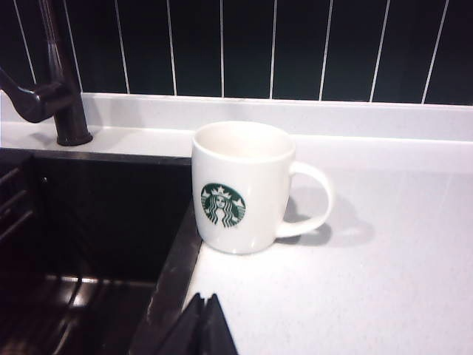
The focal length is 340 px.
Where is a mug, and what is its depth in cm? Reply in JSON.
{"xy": [244, 164], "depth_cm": 24.6}
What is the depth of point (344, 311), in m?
0.237
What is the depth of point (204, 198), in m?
0.272
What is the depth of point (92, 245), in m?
0.498
